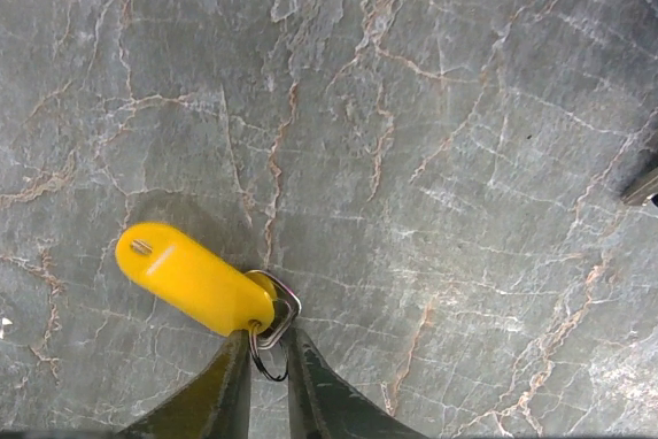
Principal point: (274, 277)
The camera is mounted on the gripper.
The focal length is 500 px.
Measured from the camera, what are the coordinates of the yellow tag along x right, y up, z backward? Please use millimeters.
(-22, 0, -137)
